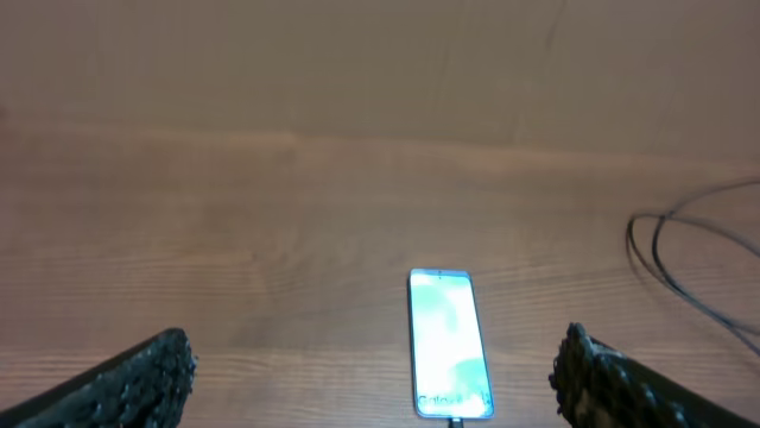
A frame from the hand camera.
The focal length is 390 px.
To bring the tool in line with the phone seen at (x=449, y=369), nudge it right.
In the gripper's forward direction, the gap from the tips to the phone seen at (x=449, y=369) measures twenty-one centimetres.
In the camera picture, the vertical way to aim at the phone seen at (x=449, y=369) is down.
